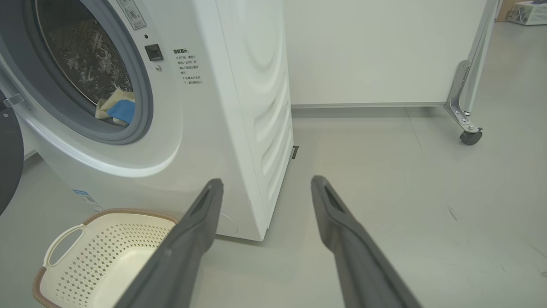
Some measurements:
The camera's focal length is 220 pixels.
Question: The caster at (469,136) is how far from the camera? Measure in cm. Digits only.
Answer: 75

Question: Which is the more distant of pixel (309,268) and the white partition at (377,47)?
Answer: white partition at (377,47)

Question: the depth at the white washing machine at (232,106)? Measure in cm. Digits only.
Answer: 35

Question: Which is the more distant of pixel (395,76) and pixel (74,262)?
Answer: pixel (395,76)

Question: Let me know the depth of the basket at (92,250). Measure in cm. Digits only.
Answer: 53

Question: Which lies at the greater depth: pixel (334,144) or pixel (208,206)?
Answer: pixel (334,144)

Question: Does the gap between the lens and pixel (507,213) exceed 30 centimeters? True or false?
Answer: True.

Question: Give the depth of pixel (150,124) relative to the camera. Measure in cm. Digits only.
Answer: 41

